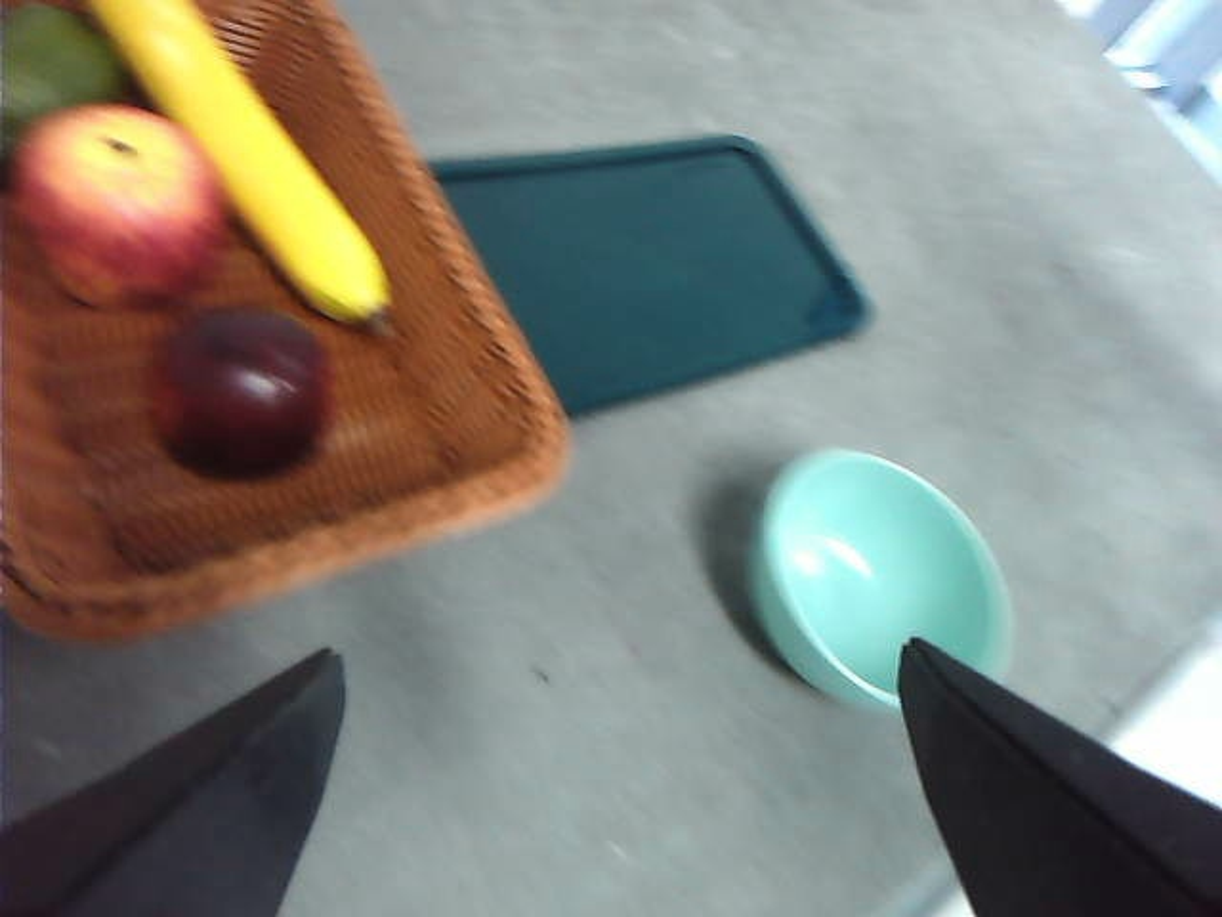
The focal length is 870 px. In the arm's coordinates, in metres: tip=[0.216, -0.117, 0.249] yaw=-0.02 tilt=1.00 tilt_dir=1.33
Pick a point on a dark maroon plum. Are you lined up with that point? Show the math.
Dark maroon plum: pixel (239, 373)
Spot straight below the gripper: (414, 906)
Gap right in the image ≈ -0.090 m
Gap up in the image ≈ 0.147 m
Image right, in the arm's axes = (cos(yaw), sin(yaw)) = (cos(-0.02), sin(-0.02)) = (1.000, -0.020)
Image up, in the arm's axes = (-sin(yaw), cos(yaw)) = (0.020, 1.000)
Move = gap right · image right + gap up · image up = -0.090 · (1.000, -0.020) + 0.147 · (0.020, 1.000) = (-0.087, 0.149) m
Goal = tip + move = (0.216, -0.117) + (-0.087, 0.149) = (0.129, 0.032) m
Distance to move = √((-0.087)² + 0.149²) = 0.173 m
Lined up (within 0.02 m)? 0.173 ≥ 0.02, so no
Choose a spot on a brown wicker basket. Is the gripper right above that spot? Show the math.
Brown wicker basket: pixel (125, 545)
Spot straight below the gripper: (414, 906)
Gap right in the image ≈ -0.121 m
Gap up in the image ≈ 0.110 m
Image right, in the arm's axes = (cos(yaw), sin(yaw)) = (cos(-0.02), sin(-0.02)) = (1.000, -0.020)
Image up, in the arm's axes = (-sin(yaw), cos(yaw)) = (0.020, 1.000)
Move = gap right · image right + gap up · image up = -0.121 · (1.000, -0.020) + 0.110 · (0.020, 1.000) = (-0.119, 0.112) m
Goal = tip + move = (0.216, -0.117) + (-0.119, 0.112) = (0.097, -0.005) m
Distance to move = √((-0.119)² + 0.112²) = 0.163 m
Lined up (within 0.02 m)? 0.163 ≥ 0.02, so no
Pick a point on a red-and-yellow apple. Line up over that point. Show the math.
Red-and-yellow apple: pixel (121, 199)
Spot straight below the gripper: (414, 906)
Gap right in the image ≈ -0.142 m
Gap up in the image ≈ 0.204 m
Image right, in the arm's axes = (cos(yaw), sin(yaw)) = (cos(-0.02), sin(-0.02)) = (1.000, -0.020)
Image up, in the arm's axes = (-sin(yaw), cos(yaw)) = (0.020, 1.000)
Move = gap right · image right + gap up · image up = -0.142 · (1.000, -0.020) + 0.204 · (0.020, 1.000) = (-0.138, 0.207) m
Goal = tip + move = (0.216, -0.117) + (-0.138, 0.207) = (0.078, 0.090) m
Distance to move = √((-0.138)² + 0.207²) = 0.249 m
Lined up before moving (within 0.02 m)? 0.249 ≥ 0.02, so no
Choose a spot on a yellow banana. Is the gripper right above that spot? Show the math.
Yellow banana: pixel (294, 214)
Spot straight below the gripper: (414, 906)
Gap right in the image ≈ -0.092 m
Gap up in the image ≈ 0.245 m
Image right, in the arm's axes = (cos(yaw), sin(yaw)) = (cos(-0.02), sin(-0.02)) = (1.000, -0.020)
Image up, in the arm's axes = (-sin(yaw), cos(yaw)) = (0.020, 1.000)
Move = gap right · image right + gap up · image up = -0.092 · (1.000, -0.020) + 0.245 · (0.020, 1.000) = (-0.087, 0.247) m
Goal = tip + move = (0.216, -0.117) + (-0.087, 0.247) = (0.129, 0.130) m
Distance to move = √((-0.087)² + 0.247²) = 0.262 m
Lined up (within 0.02 m)? 0.262 ≥ 0.02, so no
